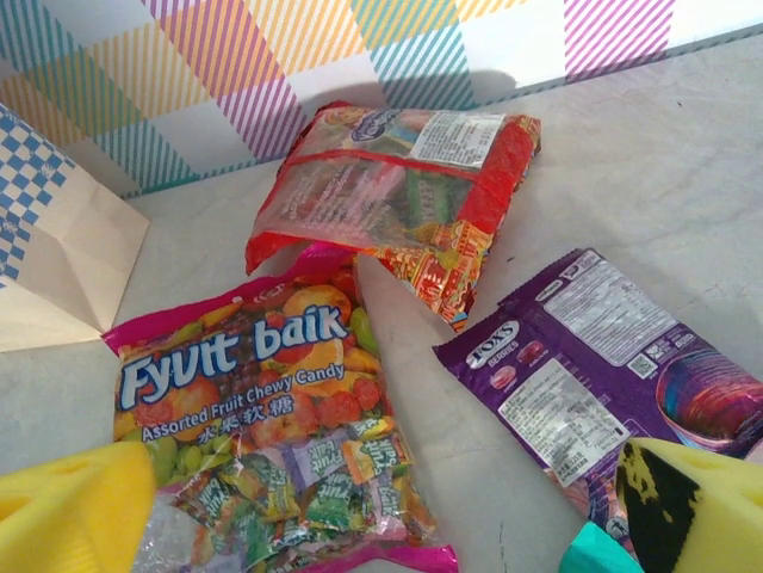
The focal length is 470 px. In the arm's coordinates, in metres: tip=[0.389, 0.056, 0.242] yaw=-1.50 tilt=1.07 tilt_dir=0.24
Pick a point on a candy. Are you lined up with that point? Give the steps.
Candy: at (262, 418)
Going straight down, the gripper lands at: (500, 550)
Gap right in the image: about -0.129 m
Gap up in the image: about 0.072 m
Image right, in the arm's axes = (cos(yaw), sin(yaw)) = (cos(-1.50), sin(-1.50)) = (0.071, -0.997)
Image up, in the arm's axes = (-sin(yaw), cos(yaw)) = (0.997, 0.071)
Move = gap right * image right + gap up * image up = -0.129 * (0.071, -0.997) + 0.072 * (0.997, 0.071) = (0.063, 0.134) m
Target = tip + move = (0.389, 0.056) + (0.063, 0.134) = (0.452, 0.190) m
Length of the move = sqrt(0.063^2 + 0.134^2) = 0.148 m
Lined up (within 0.02 m)? 0.148 >= 0.02, so no
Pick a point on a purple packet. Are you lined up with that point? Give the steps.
Purple packet: at (608, 358)
Going straight down, the gripper lands at: (500, 550)
Gap right in the image: about 0.081 m
Gap up in the image: about 0.097 m
Image right, in the arm's axes = (cos(yaw), sin(yaw)) = (cos(-1.50), sin(-1.50)) = (0.071, -0.997)
Image up, in the arm's axes = (-sin(yaw), cos(yaw)) = (0.997, 0.071)
Move = gap right * image right + gap up * image up = 0.081 * (0.071, -0.997) + 0.097 * (0.997, 0.071) = (0.102, -0.074) m
Target = tip + move = (0.389, 0.056) + (0.102, -0.074) = (0.491, -0.018) m
Length of the move = sqrt(0.102^2 + (-0.074)^2) = 0.126 m
Lined up (within 0.02 m)? 0.126 >= 0.02, so no
